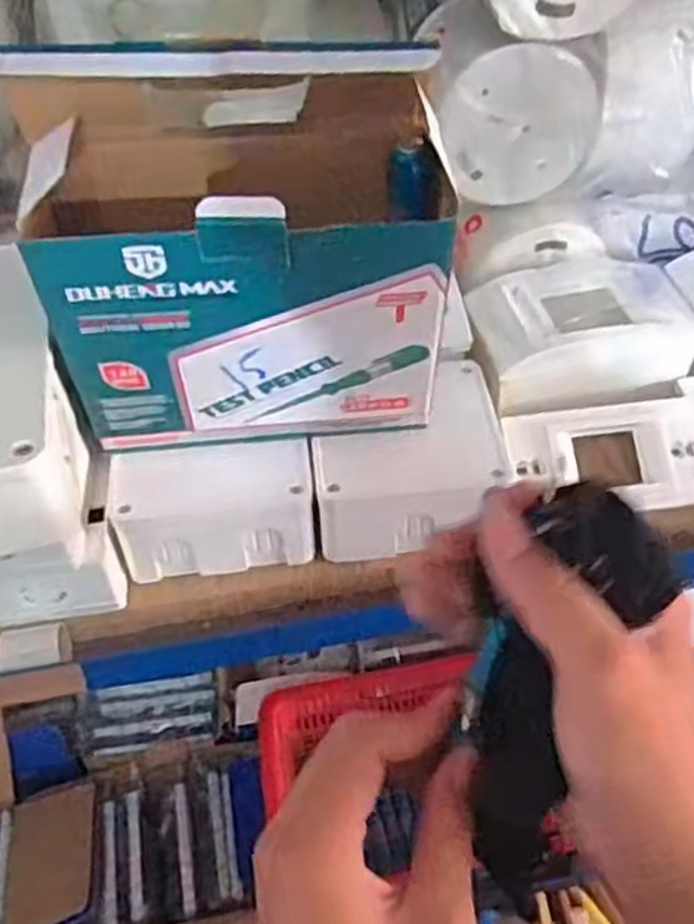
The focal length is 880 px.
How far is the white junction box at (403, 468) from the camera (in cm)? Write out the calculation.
Endpoints: (318, 520), (496, 417)
Real size ≈ 11.5 cm
Size in the image = sqrt((496 - 318)^2 + (520 - 417)^2) = 206 px
Depth = focal length * real size / size in the image = 880 * 11.5 / 206 = 49.1 cm
